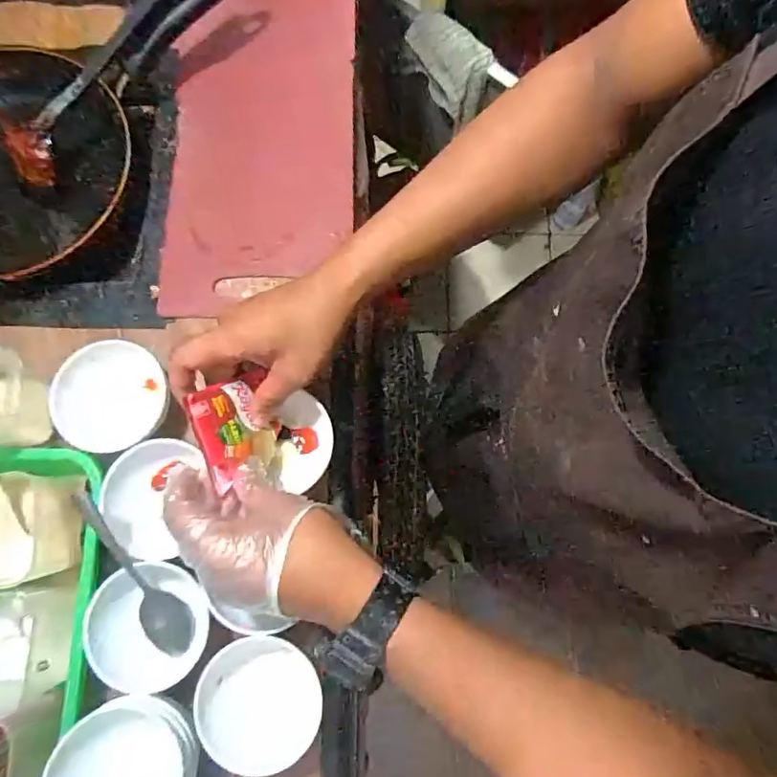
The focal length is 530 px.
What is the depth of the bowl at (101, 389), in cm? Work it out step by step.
Edge pixels: (48, 396), (169, 396)
True size across the view: about 10.7 cm
Size in the image = 169 - 48 = 121 px
Distance from the camera = focal length * true size / size in the image = 530 * 10.7 / 121 = 46.9 cm
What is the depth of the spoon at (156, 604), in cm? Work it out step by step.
Edge pixels: (74, 499), (193, 634)
True size across the view: about 14.2 cm
Size in the image = sqrt((193 - 74)^2 + (634 - 499)^2) = 180 px
Distance from the camera = focal length * true size / size in the image = 530 * 14.2 / 180 = 41.8 cm
